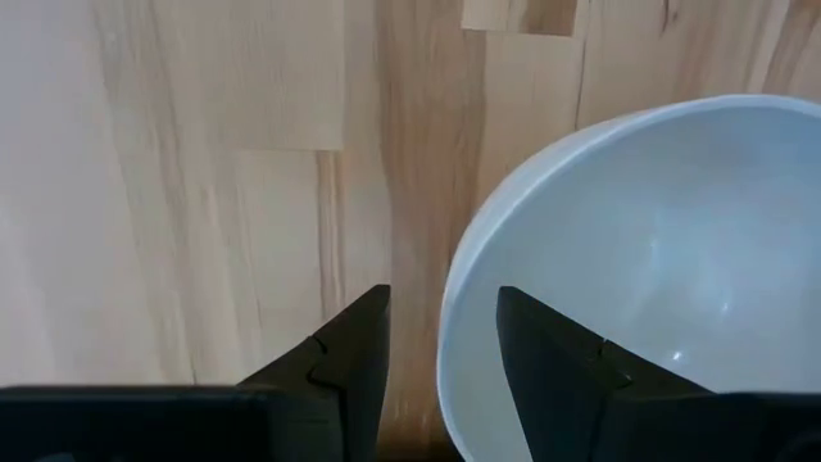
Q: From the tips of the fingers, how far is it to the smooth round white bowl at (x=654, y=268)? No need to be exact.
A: approximately 5 inches
